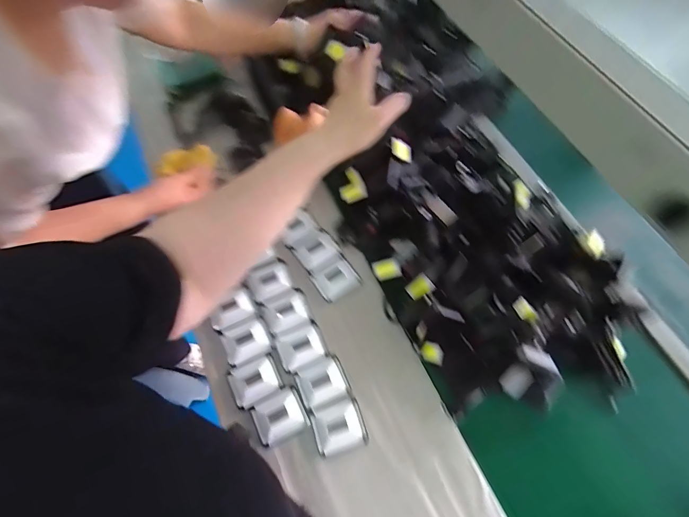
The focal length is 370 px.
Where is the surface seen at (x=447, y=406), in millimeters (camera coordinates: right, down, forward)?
(168, 241, 604)

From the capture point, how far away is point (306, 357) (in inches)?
24.82

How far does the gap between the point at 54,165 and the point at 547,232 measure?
767 millimetres

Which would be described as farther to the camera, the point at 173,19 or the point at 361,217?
the point at 361,217

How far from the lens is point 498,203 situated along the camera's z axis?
688 mm

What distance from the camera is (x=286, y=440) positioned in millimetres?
577

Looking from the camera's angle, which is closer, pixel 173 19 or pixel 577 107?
pixel 577 107

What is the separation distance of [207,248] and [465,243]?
510 millimetres

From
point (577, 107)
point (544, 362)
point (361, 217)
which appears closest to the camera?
point (577, 107)

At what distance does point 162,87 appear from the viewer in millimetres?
894

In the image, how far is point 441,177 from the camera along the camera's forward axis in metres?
0.758

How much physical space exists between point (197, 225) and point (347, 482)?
44.3cm

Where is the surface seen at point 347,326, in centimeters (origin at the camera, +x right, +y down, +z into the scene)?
(0.6, 12.0, 65.6)

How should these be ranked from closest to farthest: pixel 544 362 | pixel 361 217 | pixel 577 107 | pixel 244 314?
pixel 577 107 → pixel 544 362 → pixel 244 314 → pixel 361 217

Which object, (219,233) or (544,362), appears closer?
(219,233)

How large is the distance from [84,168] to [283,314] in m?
0.369

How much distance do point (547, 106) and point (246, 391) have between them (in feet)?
1.819

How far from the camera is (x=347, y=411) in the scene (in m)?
0.589

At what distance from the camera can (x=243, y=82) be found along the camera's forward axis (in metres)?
0.877

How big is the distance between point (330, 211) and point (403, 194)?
180 mm

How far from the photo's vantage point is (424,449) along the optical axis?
57.2 centimetres

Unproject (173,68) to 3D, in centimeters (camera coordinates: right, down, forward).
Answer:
(-39.3, -43.9, 85.3)

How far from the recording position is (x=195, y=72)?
86.6 cm
